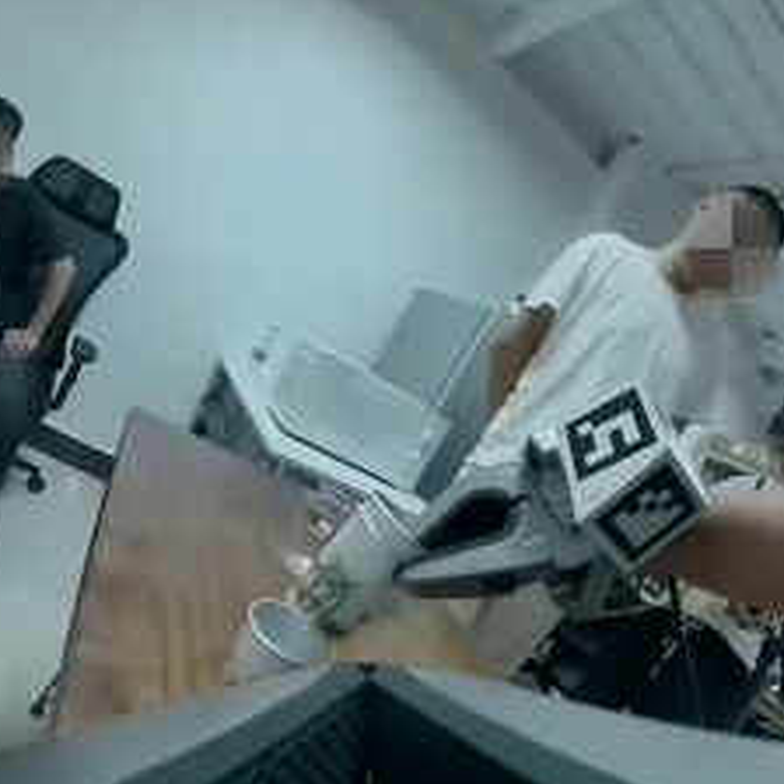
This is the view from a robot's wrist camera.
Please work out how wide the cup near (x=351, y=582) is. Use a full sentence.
In reality, the cup near (x=351, y=582) is 0.059 m wide.
